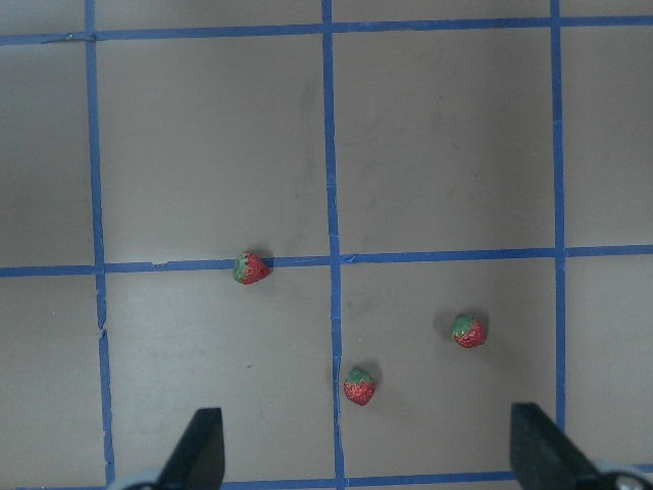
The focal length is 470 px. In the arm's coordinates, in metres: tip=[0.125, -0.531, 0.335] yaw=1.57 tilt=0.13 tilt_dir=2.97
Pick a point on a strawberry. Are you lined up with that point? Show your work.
Strawberry: pixel (359, 383)
Spot straight below the gripper: (336, 308)
Error right in the image ~ 0.021 m
Error up in the image ~ -0.073 m
Image right, in the arm's axes = (cos(yaw), sin(yaw)) = (cos(1.57), sin(1.57)) = (0.001, 1.000)
Image up, in the arm's axes = (-sin(yaw), cos(yaw)) = (-1.000, 0.001)
Move = error right * image right + error up * image up = 0.021 * (0.001, 1.000) + (-0.073) * (-1.000, 0.001) = (0.073, 0.021) m
Goal = tip + move = (0.125, -0.531) + (0.073, 0.021) = (0.198, -0.510) m
Length of the move = sqrt(0.073**2 + 0.021**2) = 0.076 m
Lined up (within 0.02 m)? 0.076 >= 0.02, so no
